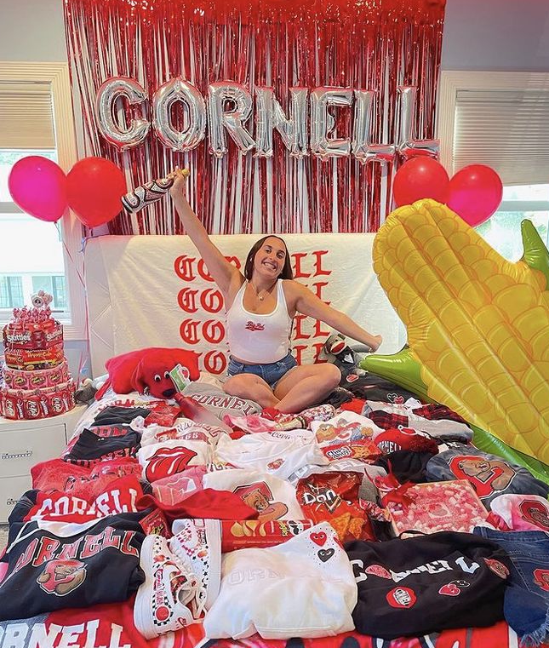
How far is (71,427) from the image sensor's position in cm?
280

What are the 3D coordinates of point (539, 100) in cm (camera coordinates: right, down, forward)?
(148, -125, 347)

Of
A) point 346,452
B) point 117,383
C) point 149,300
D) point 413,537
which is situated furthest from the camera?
point 149,300

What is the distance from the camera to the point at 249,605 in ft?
3.74

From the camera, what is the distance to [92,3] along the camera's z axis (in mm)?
3084

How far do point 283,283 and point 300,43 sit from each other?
1.30m

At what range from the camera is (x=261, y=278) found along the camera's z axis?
9.73 feet

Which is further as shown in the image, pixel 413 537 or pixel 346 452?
pixel 346 452

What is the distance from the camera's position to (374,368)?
255 centimetres

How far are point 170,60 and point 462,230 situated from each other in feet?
5.79

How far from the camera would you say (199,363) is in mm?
3338

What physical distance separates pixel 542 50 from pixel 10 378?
324 centimetres

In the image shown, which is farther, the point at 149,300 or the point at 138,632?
the point at 149,300

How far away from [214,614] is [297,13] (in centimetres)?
298

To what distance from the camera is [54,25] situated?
3.11m

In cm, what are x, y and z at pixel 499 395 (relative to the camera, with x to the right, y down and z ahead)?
(83, 27, 228)

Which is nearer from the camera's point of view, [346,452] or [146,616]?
[146,616]

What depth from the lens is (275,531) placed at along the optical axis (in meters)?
1.39

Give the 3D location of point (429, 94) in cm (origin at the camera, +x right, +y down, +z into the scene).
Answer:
(84, -124, 336)

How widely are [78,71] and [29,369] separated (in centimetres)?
151

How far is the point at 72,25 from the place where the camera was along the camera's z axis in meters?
3.09

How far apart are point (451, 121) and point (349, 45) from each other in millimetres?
686

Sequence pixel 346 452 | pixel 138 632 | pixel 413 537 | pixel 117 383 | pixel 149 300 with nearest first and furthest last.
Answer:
pixel 138 632 → pixel 413 537 → pixel 346 452 → pixel 117 383 → pixel 149 300
